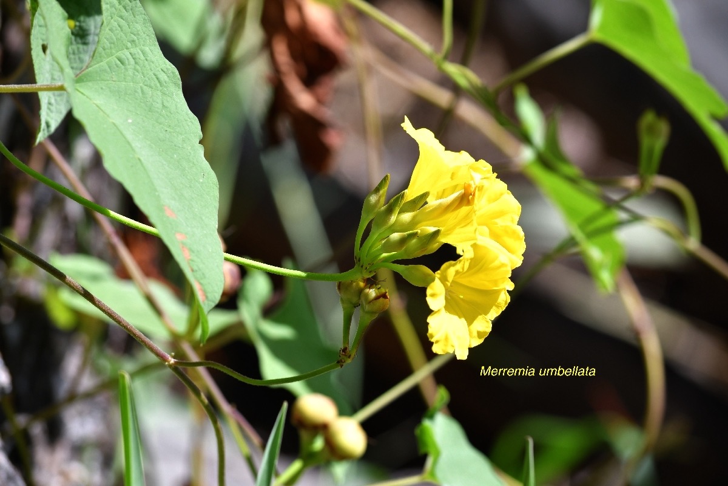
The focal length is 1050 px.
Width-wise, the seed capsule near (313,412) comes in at 10 mm.
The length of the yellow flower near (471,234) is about 38 mm.
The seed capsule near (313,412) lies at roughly 225 mm from the camera.
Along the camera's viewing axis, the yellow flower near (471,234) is 175 mm out.
